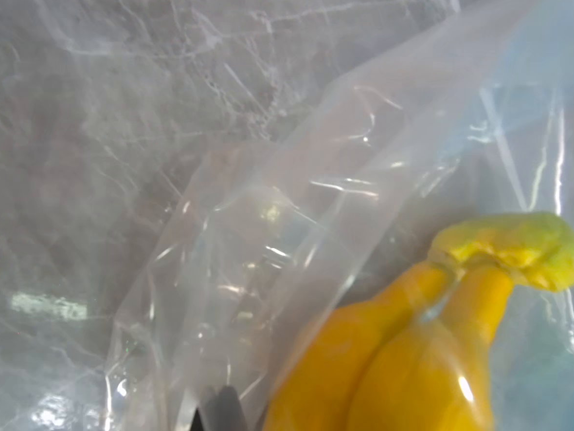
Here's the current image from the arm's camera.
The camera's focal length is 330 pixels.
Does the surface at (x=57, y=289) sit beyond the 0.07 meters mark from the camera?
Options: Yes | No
Yes
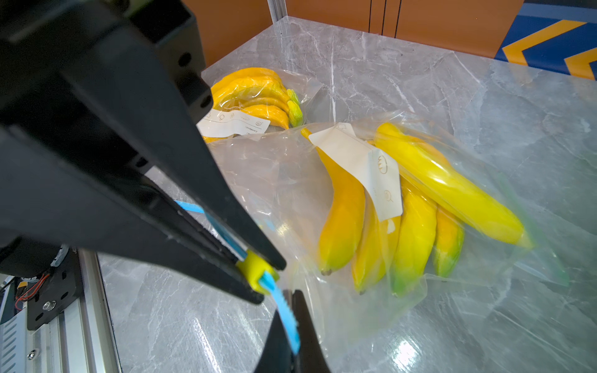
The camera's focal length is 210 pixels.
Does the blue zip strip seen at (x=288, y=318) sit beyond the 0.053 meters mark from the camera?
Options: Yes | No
Yes
